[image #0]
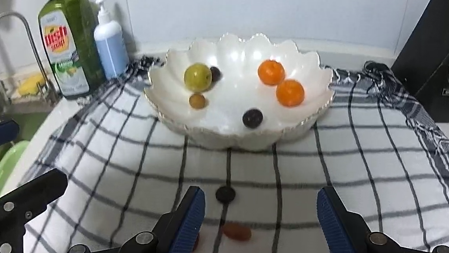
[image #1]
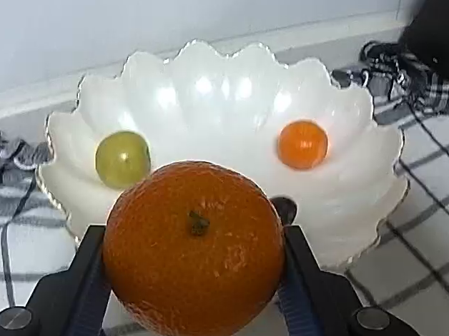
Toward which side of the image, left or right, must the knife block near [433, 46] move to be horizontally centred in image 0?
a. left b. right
a. left
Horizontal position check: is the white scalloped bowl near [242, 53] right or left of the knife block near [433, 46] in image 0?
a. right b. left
b. left
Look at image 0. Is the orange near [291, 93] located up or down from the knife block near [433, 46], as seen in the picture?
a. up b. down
b. down
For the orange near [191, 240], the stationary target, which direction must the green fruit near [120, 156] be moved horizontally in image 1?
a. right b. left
a. right
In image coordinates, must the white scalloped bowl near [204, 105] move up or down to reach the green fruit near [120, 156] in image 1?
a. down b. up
a. down
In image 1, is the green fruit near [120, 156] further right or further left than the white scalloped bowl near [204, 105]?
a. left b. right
a. left
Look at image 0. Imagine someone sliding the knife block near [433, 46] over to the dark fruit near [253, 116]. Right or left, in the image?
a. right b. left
b. left
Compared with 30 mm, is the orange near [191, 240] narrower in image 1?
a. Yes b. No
b. No
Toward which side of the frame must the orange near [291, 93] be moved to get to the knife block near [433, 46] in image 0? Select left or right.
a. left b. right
b. right
